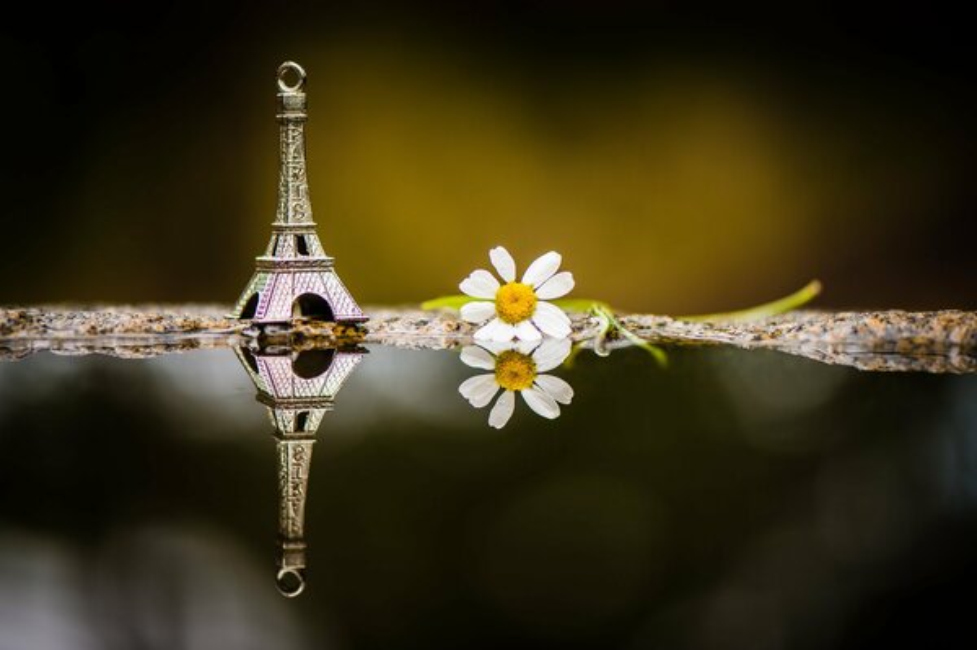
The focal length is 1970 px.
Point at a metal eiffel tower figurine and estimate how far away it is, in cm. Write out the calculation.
Pixel: (293, 237)
Opposite edges: (290, 64), (293, 318)
Span in pixels = sqrt((293 - 290)^2 + (318 - 64)^2) = 254 px
Actual span ≈ 4.7 cm
Depth = focal length * actual span / span in pixels = 1970 * 4.7 / 254 = 36.5 cm
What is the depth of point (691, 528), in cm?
22.8
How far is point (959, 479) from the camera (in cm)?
24.2
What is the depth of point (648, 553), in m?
0.222
